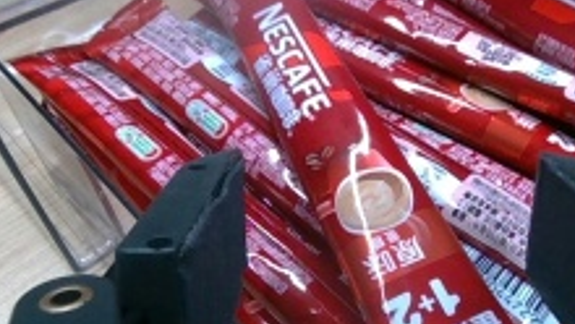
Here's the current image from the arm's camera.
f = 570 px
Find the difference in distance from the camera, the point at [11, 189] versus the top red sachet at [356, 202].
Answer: 5.3 inches
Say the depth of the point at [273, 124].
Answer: 5.2 inches
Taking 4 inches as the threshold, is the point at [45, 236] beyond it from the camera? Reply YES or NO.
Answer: YES
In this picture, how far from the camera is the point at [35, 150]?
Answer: 6.8 inches
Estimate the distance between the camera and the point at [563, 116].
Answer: 5.2 inches
